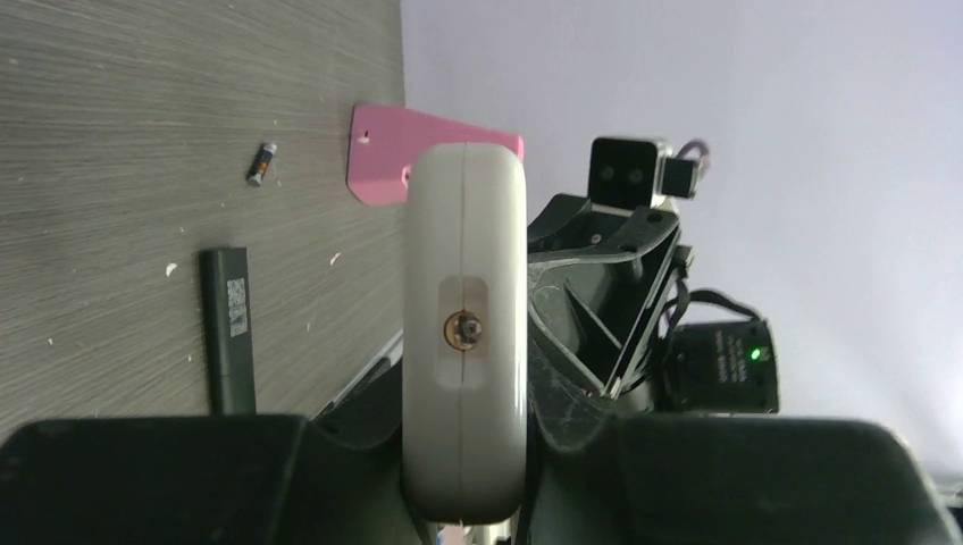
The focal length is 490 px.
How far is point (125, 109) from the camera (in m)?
0.28
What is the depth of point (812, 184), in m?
0.74
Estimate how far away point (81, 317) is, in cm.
25.5
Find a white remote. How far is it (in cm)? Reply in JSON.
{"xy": [466, 285], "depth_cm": 7.6}
